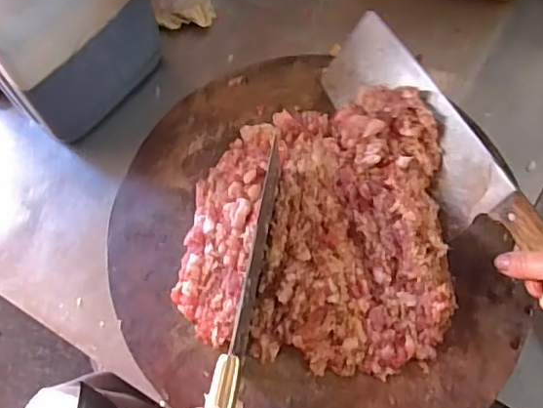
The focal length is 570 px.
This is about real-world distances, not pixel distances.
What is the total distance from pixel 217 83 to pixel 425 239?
27.0cm

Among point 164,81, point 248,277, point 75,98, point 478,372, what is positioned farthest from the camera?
point 164,81

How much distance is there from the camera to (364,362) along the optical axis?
1.534ft

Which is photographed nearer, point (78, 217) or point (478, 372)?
point (478, 372)

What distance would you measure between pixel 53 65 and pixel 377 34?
11.73 inches

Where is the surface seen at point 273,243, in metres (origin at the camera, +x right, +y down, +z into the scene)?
(0.002, 0.035, 0.493)

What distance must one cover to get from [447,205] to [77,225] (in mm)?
374

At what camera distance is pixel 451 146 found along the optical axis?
0.487m

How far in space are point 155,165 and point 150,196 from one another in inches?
1.27

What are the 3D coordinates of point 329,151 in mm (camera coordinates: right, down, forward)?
(55, -47, 526)

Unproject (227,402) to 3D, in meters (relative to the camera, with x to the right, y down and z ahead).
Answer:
(-0.030, 0.140, 0.392)

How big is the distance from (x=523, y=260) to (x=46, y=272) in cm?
44.8

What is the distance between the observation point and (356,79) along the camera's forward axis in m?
0.560

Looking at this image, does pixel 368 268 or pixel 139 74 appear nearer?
pixel 368 268

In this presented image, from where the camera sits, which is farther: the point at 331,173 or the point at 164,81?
the point at 164,81

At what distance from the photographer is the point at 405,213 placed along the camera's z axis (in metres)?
0.466

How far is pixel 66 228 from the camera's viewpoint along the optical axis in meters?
0.599

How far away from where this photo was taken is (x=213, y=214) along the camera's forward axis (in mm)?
519

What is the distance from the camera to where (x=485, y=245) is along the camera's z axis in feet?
1.715

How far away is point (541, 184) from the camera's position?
597 mm

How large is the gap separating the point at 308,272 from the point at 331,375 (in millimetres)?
89

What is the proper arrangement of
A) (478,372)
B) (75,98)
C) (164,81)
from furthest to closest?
(164,81)
(75,98)
(478,372)

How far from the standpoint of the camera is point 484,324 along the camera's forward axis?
489mm
